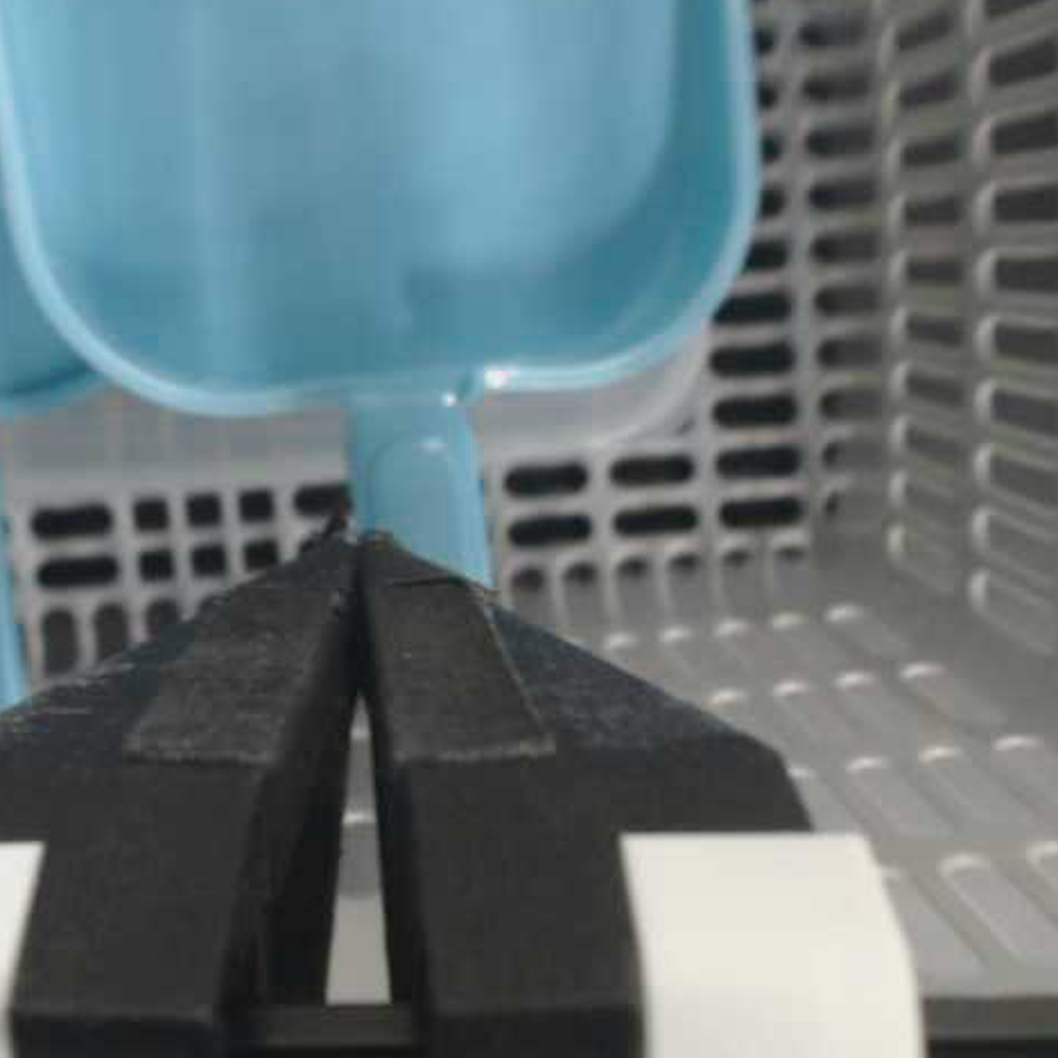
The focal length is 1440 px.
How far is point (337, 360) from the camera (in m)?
0.289
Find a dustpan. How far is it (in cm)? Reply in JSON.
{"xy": [383, 197], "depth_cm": 29.1}
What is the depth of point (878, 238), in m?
0.361
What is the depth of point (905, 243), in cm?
34.5
